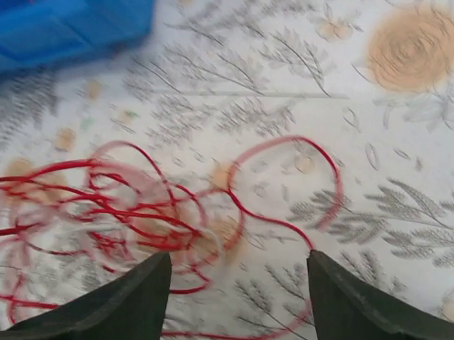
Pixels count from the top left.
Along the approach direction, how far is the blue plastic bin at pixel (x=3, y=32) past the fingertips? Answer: Approx. 5.9 in
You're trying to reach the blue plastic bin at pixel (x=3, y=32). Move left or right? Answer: Left
